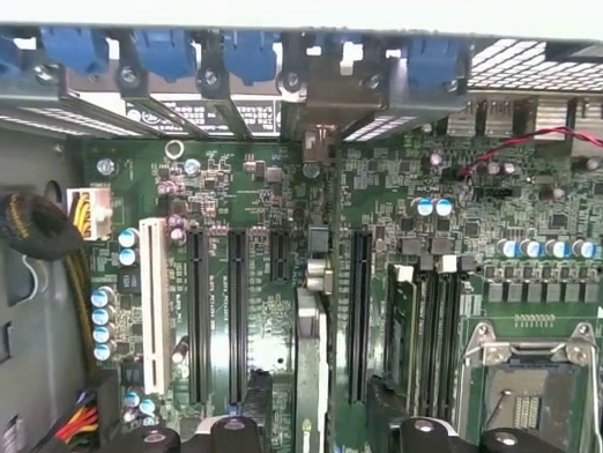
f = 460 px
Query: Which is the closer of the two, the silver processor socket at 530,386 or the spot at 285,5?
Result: The spot at 285,5
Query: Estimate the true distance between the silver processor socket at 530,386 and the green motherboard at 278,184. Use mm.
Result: Approx. 173 mm
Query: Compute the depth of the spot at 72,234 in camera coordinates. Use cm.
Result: Approx. 18.3 cm
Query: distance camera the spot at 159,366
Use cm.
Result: Approx. 21.8 cm
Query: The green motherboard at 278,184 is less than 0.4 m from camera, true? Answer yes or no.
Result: Yes
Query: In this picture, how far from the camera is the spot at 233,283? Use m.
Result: Approx. 0.229 m
